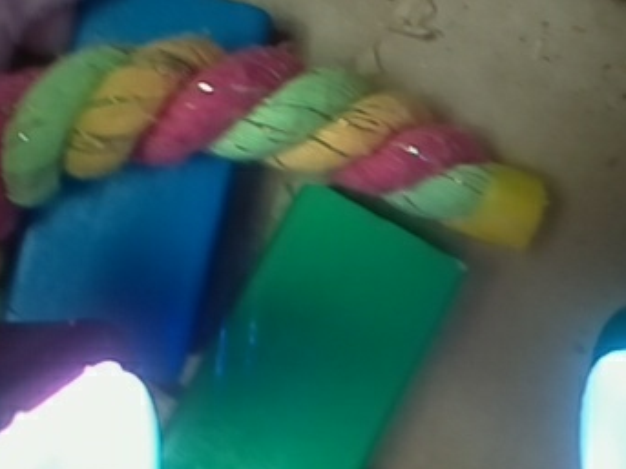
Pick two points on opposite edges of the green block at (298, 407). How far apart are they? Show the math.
Actual size ≈ 3.1 cm
Endpoints: (209, 358), (373, 449)
Size in pixels = √((373 - 209)² + (449 - 358)²) = 188 px
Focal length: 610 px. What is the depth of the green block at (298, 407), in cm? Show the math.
Depth = focal length · actual size / size in pixels = 610 · 3.1 / 188 = 10.1 cm
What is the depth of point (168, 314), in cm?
10.1
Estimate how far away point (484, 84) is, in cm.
12.1
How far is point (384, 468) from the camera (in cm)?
11.9
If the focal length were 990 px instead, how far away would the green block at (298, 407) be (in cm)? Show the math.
Depth = focal length · actual size / size in pixels = 990 · 3.1 / 188 = 16.3 cm
